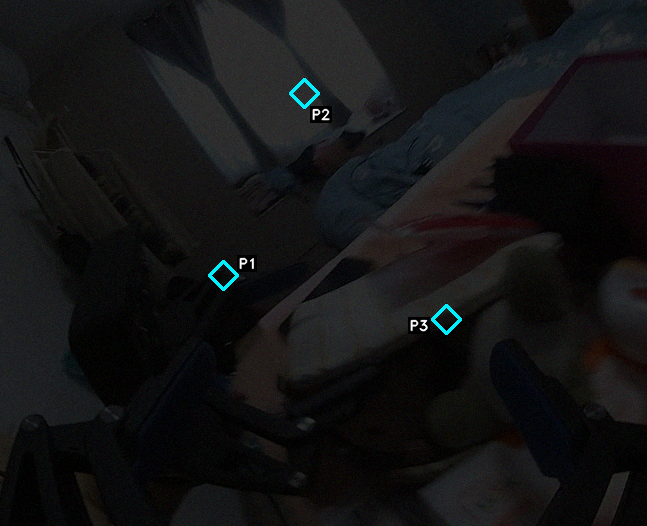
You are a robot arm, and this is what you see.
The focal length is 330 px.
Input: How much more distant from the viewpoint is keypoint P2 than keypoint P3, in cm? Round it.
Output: roughly 225 cm
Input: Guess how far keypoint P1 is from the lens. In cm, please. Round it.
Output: roughly 24 cm
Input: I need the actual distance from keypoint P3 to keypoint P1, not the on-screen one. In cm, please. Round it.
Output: roughly 16 cm
